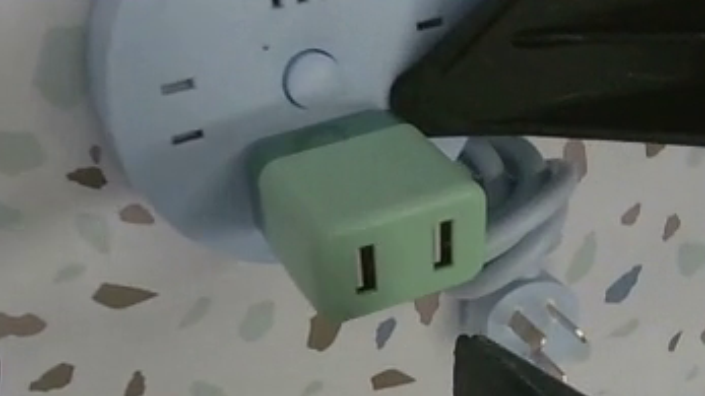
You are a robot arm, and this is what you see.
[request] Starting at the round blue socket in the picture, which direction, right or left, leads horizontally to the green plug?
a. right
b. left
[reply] a
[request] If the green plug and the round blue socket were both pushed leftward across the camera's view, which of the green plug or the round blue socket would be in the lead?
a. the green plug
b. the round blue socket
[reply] b
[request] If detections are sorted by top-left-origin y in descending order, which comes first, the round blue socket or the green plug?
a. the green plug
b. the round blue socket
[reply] a
